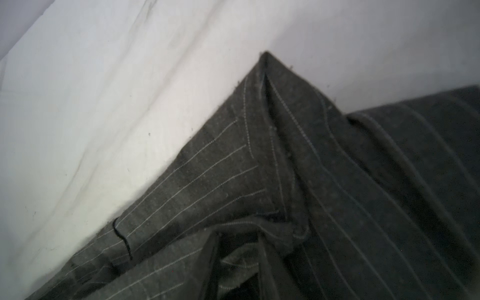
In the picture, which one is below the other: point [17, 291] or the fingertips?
Point [17, 291]

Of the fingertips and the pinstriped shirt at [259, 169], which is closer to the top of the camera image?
The pinstriped shirt at [259, 169]

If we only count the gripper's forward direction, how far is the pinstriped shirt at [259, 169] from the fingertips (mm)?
19 millimetres

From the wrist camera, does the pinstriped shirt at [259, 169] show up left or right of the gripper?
Right

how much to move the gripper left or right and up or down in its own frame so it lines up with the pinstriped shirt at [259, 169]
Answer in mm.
14 millimetres right / 33 millimetres up

